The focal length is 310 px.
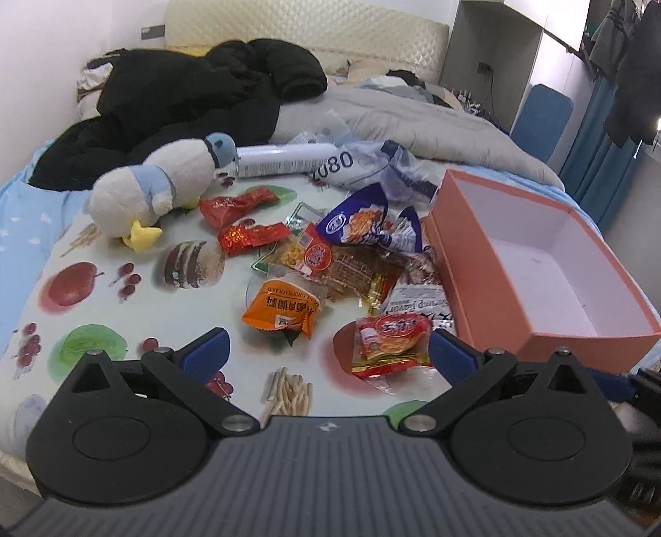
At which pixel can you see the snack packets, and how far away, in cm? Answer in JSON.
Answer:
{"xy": [351, 264], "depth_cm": 41.0}

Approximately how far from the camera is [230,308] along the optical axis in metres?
0.34

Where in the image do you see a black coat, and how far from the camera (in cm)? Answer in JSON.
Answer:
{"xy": [186, 108], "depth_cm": 54.8}

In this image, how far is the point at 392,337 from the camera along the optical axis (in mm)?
318

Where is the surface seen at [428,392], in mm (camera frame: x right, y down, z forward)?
(101, 138, 289)

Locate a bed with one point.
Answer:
(37,215)

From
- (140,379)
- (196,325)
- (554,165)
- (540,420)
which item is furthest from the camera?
(554,165)

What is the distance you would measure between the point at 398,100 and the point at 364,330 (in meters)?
0.94

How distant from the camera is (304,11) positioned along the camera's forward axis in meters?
1.39

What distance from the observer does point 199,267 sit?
15.00 inches

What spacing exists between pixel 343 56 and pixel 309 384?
1.90 metres

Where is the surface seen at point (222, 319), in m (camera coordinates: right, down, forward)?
(-0.121, 0.066, 0.327)

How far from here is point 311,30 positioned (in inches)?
57.93

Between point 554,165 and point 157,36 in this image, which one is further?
point 554,165

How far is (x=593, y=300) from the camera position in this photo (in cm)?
38.9

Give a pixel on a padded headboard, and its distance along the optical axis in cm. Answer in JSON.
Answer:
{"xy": [305, 24], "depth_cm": 144.3}

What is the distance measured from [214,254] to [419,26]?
1.98 m

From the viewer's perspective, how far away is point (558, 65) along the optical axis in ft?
4.24

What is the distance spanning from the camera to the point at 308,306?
302 millimetres

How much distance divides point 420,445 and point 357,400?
0.24m

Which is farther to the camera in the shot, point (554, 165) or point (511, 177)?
point (554, 165)
